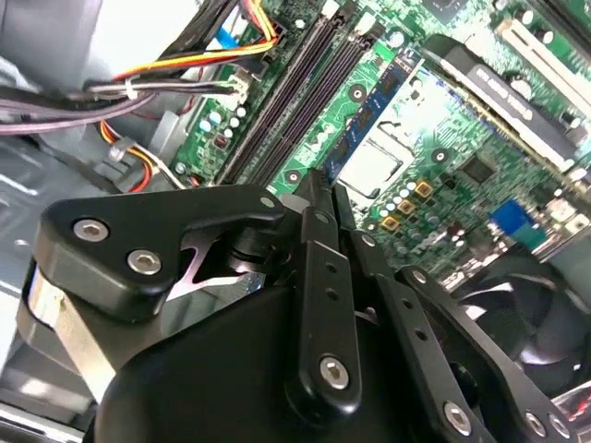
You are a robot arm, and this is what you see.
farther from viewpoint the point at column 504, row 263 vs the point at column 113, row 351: The point at column 504, row 263.
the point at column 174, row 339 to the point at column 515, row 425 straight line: 74mm.
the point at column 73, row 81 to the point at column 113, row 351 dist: 267mm.
